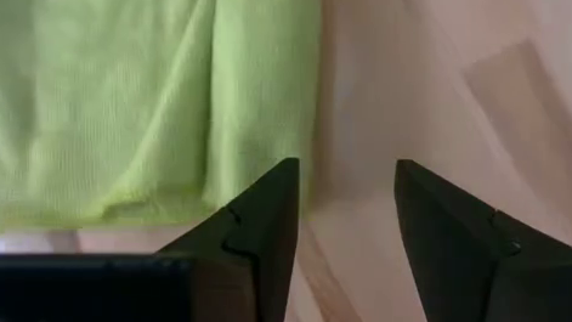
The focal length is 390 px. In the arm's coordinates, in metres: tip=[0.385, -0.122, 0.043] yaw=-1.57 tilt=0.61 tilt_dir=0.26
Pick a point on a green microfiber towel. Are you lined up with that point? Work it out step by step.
Green microfiber towel: at (130, 47)
Where the gripper would land if lowered straight down: (367, 187)
Offset right in the picture ≈ -0.113 m
Offset up in the picture ≈ 0.067 m
Picture right, in the arm's axes = (cos(yaw), sin(yaw)) = (cos(-1.57), sin(-1.57)) = (0.001, -1.000)
Picture up, in the arm's axes = (-sin(yaw), cos(yaw)) = (1.000, 0.001)
Move = offset right · picture right + offset up · picture up = -0.113 · (0.001, -1.000) + 0.067 · (1.000, 0.001) = (0.067, 0.113) m
New position = tip + move = (0.385, -0.122) + (0.067, 0.113) = (0.452, -0.009) m
Distance to move = √(0.067² + 0.113²) = 0.131 m
Lined up (within 0.02 m)? 0.131 ≥ 0.02, so no
